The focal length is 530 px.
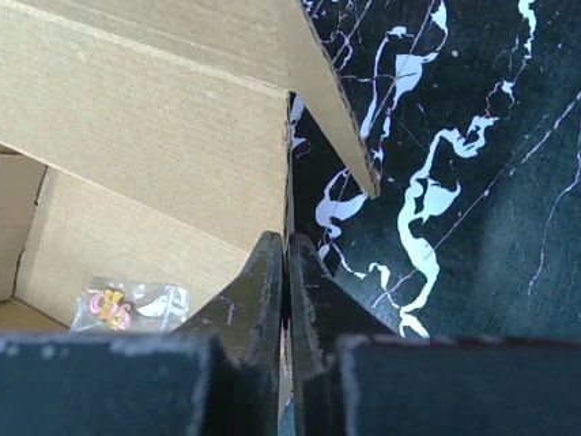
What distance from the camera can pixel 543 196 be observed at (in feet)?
0.780

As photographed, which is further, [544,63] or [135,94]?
[544,63]

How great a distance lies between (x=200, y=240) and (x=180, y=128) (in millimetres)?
109

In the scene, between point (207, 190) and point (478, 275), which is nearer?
point (207, 190)

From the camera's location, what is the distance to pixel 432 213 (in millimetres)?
251

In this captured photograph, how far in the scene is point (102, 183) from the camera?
0.758ft

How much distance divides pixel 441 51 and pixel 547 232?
96 mm

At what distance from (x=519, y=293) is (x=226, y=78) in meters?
0.173

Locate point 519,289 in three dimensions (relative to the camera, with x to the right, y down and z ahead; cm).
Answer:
(10.4, 3.2, 24.3)

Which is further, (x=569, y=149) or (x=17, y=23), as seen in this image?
(x=569, y=149)

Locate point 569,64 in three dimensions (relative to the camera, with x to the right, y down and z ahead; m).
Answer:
(0.124, -0.068, 0.230)

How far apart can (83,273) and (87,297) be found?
0.54 inches

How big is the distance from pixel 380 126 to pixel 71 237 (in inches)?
7.07

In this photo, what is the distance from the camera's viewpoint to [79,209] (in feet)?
0.969

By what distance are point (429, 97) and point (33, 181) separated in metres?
0.216

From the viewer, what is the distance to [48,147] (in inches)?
9.02

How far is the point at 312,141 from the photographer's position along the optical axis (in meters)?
0.263

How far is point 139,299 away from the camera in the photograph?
28.5cm

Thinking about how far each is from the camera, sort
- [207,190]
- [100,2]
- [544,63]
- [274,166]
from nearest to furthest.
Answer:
[100,2], [274,166], [207,190], [544,63]

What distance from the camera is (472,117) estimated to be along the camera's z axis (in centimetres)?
24.3

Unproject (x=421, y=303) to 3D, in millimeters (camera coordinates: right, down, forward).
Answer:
(62, 40, 255)

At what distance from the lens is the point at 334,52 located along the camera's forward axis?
25.7 cm

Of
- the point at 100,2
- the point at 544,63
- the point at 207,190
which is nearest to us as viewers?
the point at 100,2
